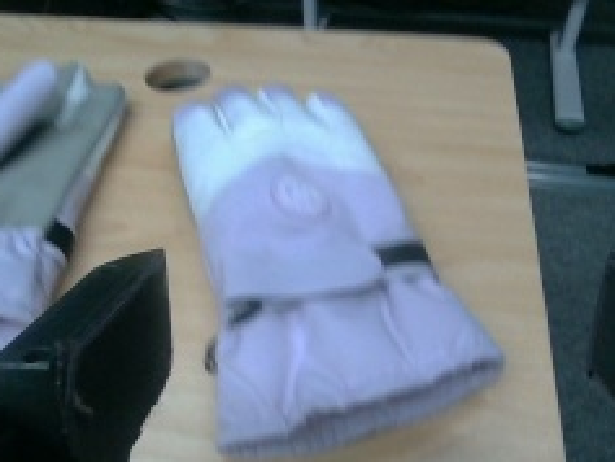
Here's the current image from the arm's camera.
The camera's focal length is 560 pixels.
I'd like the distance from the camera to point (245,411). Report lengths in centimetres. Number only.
20.8
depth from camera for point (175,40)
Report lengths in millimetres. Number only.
480
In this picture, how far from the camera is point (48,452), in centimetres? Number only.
6.3
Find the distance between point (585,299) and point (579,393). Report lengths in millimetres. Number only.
201
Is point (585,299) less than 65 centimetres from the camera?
No.
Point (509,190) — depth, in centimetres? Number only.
33.0
